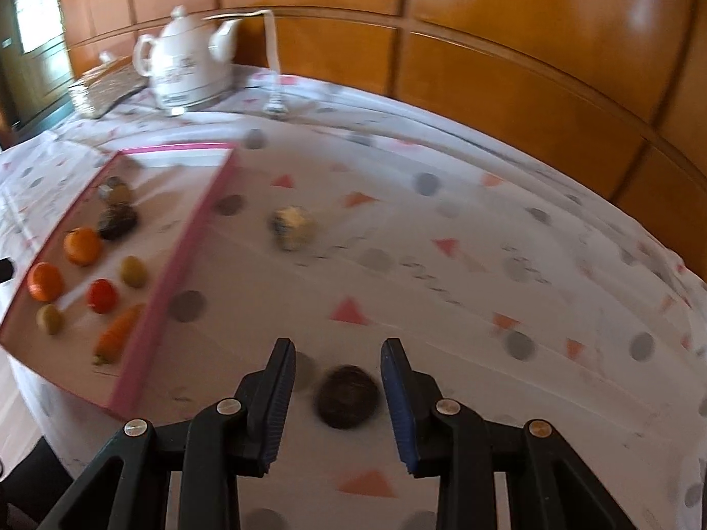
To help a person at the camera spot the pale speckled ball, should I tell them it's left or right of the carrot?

Right

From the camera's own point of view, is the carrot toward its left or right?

Left

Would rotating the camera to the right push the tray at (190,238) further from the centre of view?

Yes

